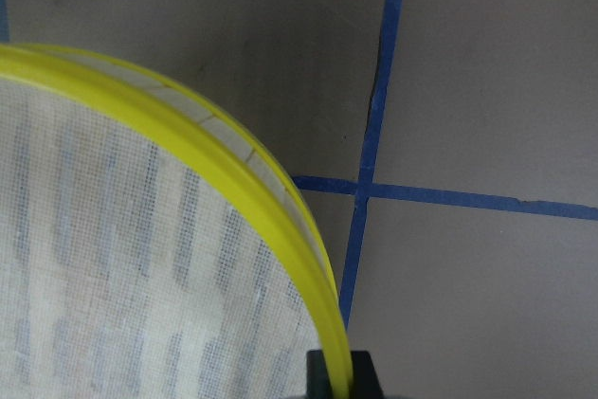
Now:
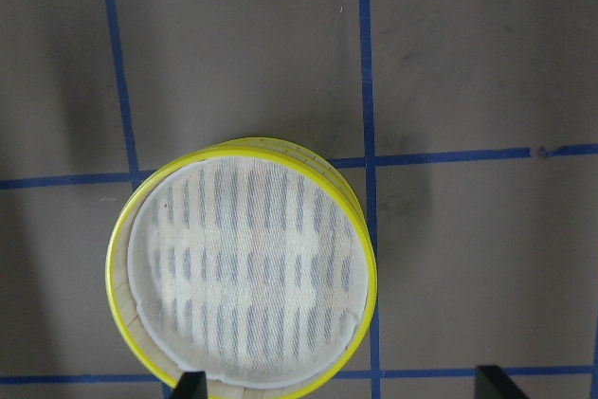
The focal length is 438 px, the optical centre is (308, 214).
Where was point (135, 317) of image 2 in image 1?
out of view
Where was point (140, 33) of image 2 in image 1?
out of view
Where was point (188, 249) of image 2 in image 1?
out of view
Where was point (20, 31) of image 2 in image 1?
out of view
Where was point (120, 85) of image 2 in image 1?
out of view
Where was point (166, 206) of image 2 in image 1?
out of view
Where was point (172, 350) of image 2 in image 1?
out of view
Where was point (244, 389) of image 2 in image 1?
out of view
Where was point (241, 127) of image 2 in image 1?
out of view
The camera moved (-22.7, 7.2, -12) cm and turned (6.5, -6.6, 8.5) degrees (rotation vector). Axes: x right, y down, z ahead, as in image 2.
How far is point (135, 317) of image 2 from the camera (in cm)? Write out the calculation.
Same point in image 1: out of view, so can't triangulate
Depth ≈ 37.9 cm
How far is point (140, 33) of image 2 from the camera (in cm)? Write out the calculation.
Same point in image 1: out of view, so can't triangulate
Depth ≈ 42.4 cm
